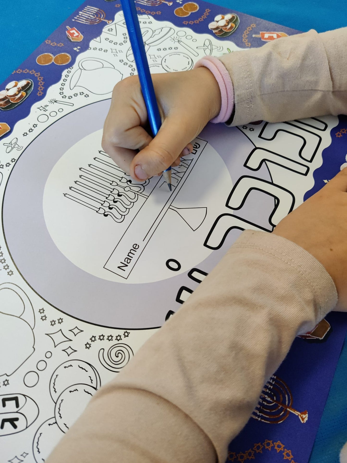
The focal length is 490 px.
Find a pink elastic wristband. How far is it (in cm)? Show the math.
Position in the image: (222, 85)
Opposite edges: (212, 56), (229, 118)
Size in the image = √((229 - 212)² + (118 - 56)²) = 64 px
Actual size ≈ 4.7 cm
Distance from the camera = focal length × actual size / size in the image = 490 × 4.7 / 64 = 36.0 cm
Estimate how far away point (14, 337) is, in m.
0.302
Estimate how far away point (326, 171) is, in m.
0.350
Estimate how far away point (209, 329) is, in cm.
26.9
